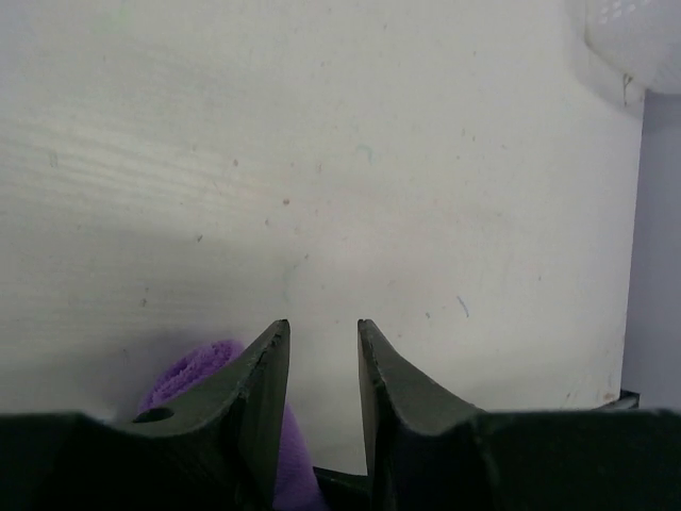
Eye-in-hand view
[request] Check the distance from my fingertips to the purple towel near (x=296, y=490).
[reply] 8.8 centimeters.
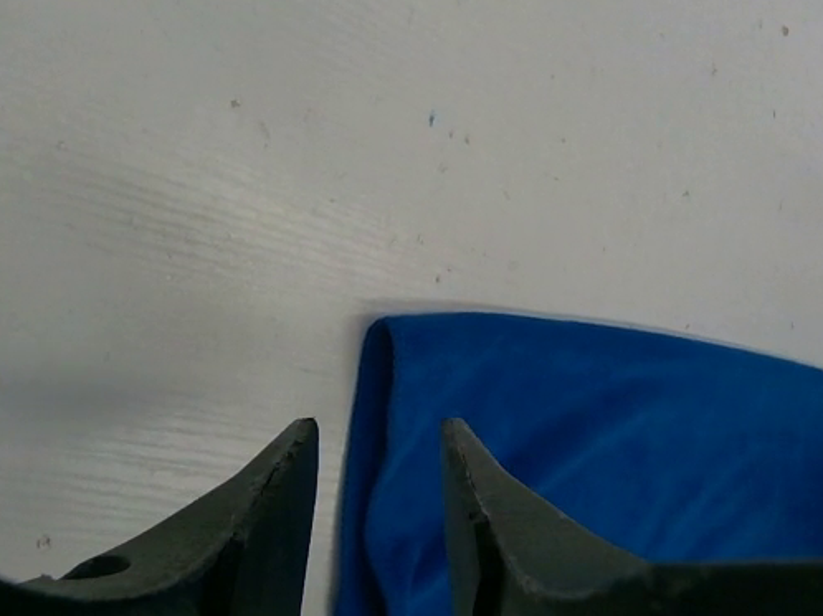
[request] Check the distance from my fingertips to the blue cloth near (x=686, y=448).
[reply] 26.2 centimeters.
